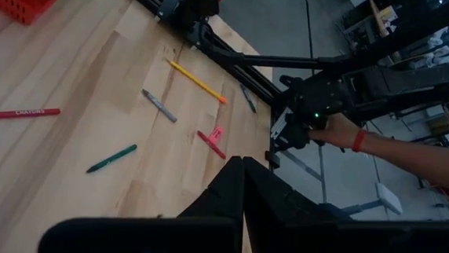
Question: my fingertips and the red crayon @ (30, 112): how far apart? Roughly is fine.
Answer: Something like 36 cm.

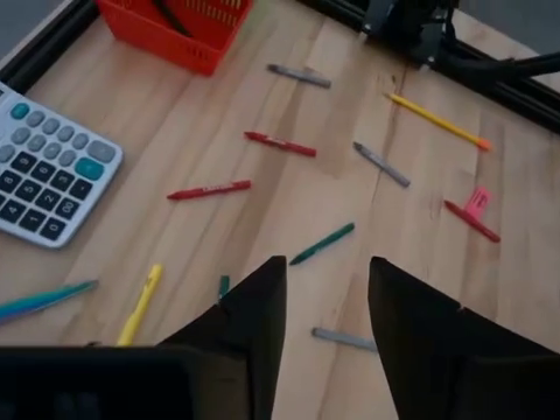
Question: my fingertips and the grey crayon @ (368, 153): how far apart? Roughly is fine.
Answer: Something like 39 cm.

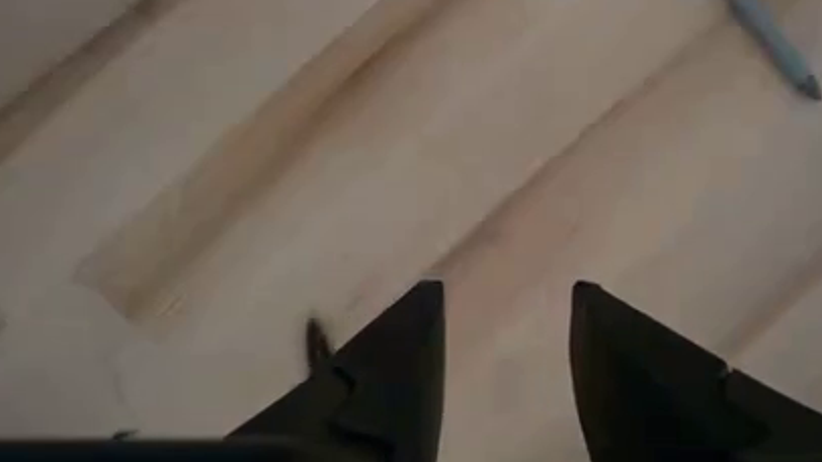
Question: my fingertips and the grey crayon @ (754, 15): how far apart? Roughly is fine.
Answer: Something like 22 cm.

